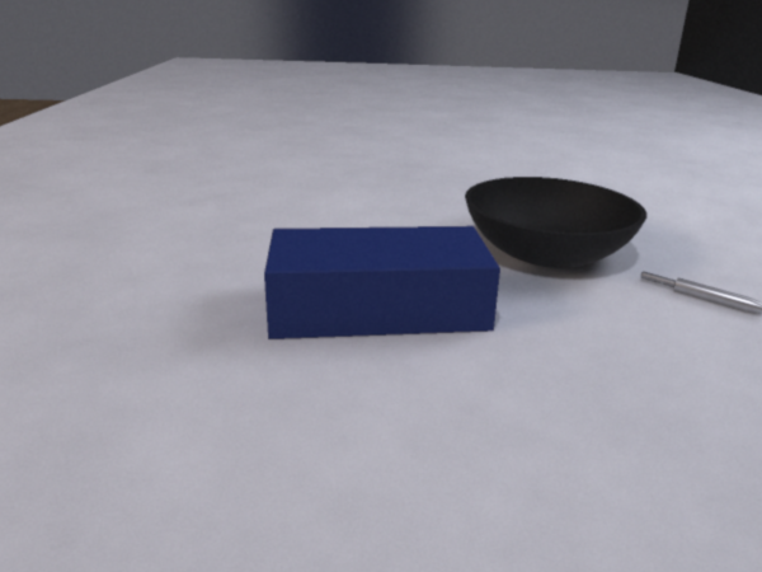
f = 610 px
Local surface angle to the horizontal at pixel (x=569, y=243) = 68°
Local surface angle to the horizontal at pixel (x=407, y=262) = 1°
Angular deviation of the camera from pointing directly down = 63°
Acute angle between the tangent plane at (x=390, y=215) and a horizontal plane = 0°
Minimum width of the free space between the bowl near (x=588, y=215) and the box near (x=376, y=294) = 1.7 centimeters
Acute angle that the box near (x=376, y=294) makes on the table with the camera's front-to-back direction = 84°
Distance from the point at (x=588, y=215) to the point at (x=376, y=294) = 17.8 centimeters
